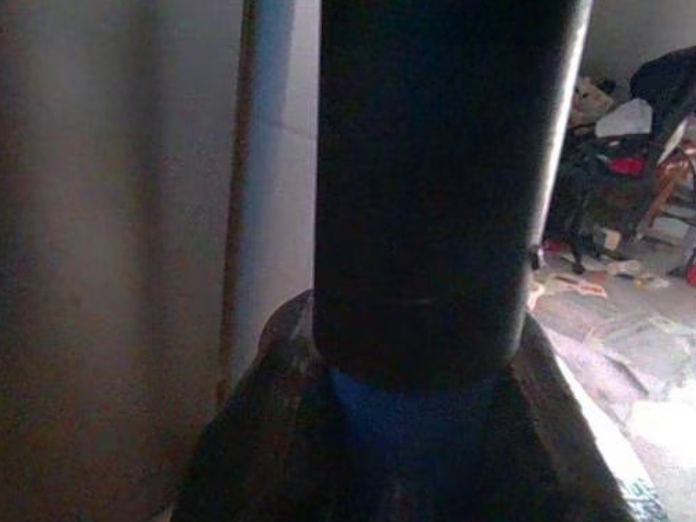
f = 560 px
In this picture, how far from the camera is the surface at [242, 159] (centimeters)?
85.3 centimeters

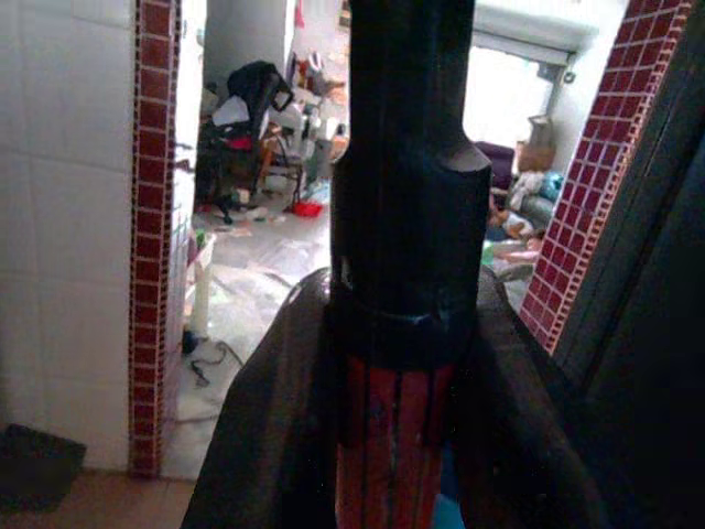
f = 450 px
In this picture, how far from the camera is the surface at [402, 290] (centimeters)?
6.4 centimeters

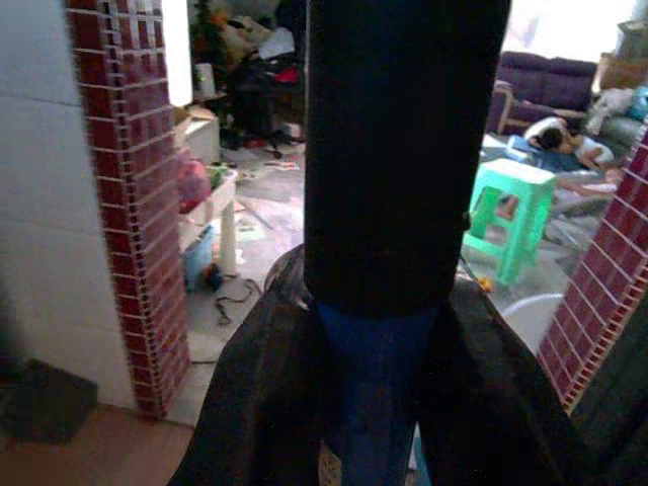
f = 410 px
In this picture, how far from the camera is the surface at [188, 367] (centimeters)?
106.7 centimeters

